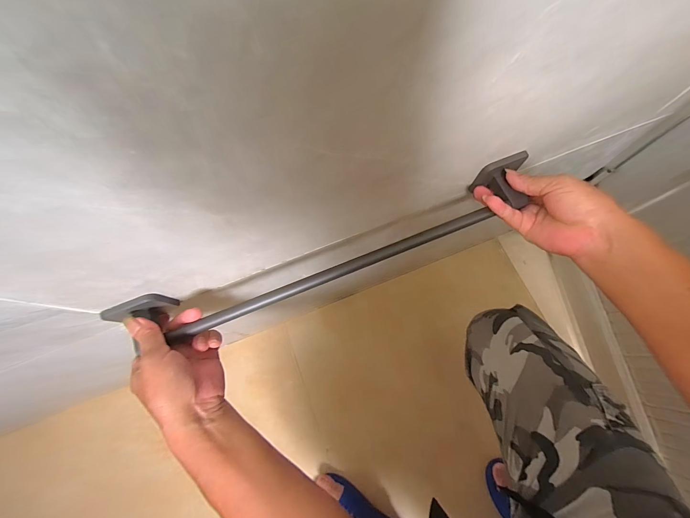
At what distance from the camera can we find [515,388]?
0.43 meters

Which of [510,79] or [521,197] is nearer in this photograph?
[510,79]

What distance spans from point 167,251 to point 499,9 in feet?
0.97

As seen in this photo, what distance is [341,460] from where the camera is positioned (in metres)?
0.67

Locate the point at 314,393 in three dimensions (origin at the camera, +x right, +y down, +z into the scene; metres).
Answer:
(-0.074, 0.323, 0.715)

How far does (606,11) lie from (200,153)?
0.28 metres

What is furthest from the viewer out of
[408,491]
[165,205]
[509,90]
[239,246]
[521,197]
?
[408,491]

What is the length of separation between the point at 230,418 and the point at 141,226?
20.7 centimetres

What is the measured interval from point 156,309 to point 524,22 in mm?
421

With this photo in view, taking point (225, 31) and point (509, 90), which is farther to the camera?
point (509, 90)

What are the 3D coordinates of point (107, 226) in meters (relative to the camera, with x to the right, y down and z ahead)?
(-0.172, -0.023, 0.215)

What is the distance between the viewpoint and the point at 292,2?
121 mm

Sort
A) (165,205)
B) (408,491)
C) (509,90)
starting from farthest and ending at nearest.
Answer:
(408,491)
(509,90)
(165,205)

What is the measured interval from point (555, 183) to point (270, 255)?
0.32 meters

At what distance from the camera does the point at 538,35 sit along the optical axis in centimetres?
19.1

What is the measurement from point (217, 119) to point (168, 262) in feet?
0.57

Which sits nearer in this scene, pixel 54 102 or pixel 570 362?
pixel 54 102

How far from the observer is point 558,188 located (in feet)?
1.01

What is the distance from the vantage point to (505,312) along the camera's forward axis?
1.621 ft

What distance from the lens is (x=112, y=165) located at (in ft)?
0.53

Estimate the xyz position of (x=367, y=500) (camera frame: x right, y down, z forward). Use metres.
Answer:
(0.049, 0.524, 0.644)

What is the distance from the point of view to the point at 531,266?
0.77m

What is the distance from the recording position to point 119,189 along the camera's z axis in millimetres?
179
